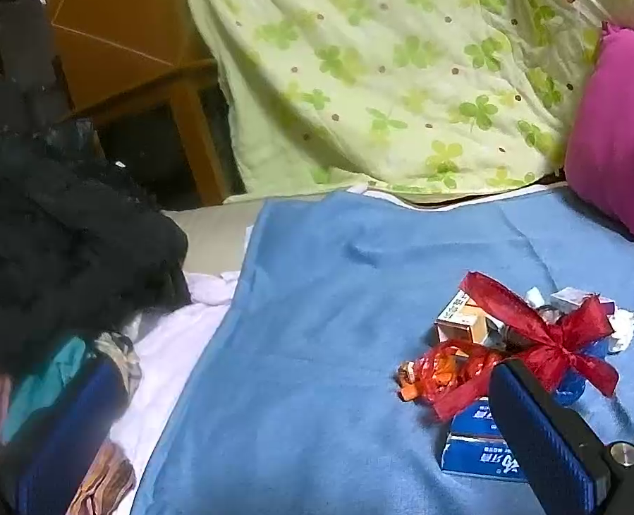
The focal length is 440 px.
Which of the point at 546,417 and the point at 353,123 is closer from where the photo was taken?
the point at 546,417

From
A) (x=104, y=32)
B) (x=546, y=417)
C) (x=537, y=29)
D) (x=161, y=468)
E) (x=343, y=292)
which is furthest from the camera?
(x=104, y=32)

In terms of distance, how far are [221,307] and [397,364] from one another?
388 millimetres

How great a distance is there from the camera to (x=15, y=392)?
50.8 centimetres

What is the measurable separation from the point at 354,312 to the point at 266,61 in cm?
75.2

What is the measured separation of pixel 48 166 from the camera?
0.651 m

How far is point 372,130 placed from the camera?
40.92 inches

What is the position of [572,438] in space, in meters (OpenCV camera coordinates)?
(0.052, 0.037, 0.072)

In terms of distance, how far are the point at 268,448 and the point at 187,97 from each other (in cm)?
91.0

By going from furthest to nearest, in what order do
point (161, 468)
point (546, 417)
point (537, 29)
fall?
point (537, 29) → point (161, 468) → point (546, 417)

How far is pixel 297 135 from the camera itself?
45.86 inches

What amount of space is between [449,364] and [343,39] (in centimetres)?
91.6

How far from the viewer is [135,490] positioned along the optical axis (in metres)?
0.440

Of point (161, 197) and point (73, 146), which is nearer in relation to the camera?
point (73, 146)

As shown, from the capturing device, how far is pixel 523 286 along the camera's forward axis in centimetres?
58.5

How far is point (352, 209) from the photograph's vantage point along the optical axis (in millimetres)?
868

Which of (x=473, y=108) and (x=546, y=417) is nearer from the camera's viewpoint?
(x=546, y=417)

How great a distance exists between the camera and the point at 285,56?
1.075 meters

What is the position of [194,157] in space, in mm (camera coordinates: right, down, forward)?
(-333, -270, 1127)

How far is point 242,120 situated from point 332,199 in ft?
1.626

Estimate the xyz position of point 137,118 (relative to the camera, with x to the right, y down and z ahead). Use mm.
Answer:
(-496, -383, 1088)

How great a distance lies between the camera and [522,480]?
13.02 inches

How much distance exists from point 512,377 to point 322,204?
31.22 inches
